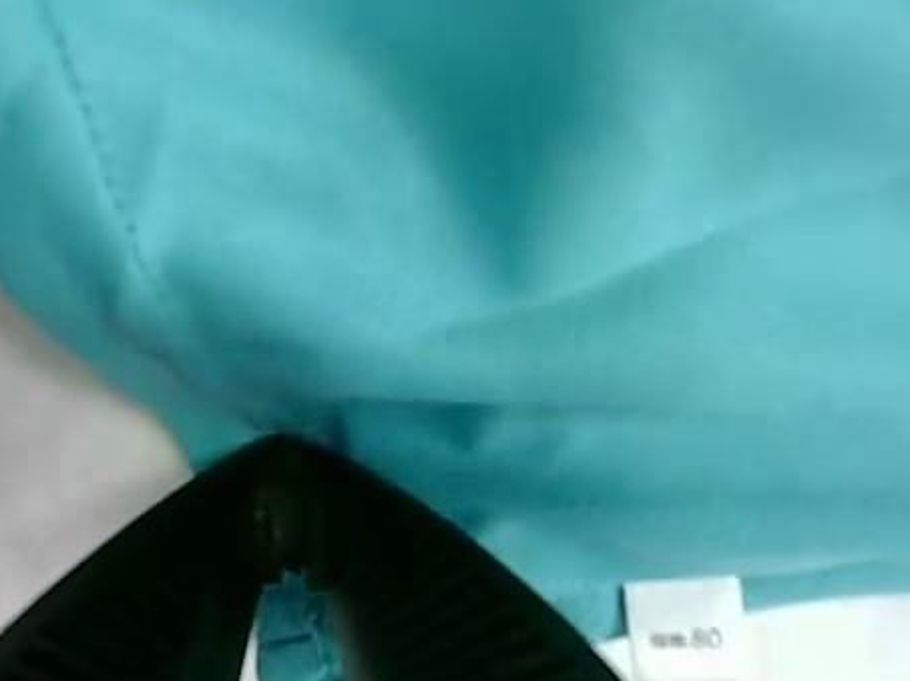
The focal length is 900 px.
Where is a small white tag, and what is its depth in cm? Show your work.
Location: (684, 631)
Edge pixels: (629, 640), (747, 629)
Span in pixels = sqrt((747 - 629)^2 + (640 - 629)^2) = 119 px
True span ≈ 1.7 cm
Distance = focal length * true span / span in pixels = 900 * 1.7 / 119 = 12.9 cm
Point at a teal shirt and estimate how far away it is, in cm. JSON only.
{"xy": [511, 157], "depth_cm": 12.0}
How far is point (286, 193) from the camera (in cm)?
11.7
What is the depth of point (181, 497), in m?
0.115
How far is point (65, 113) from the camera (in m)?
0.111
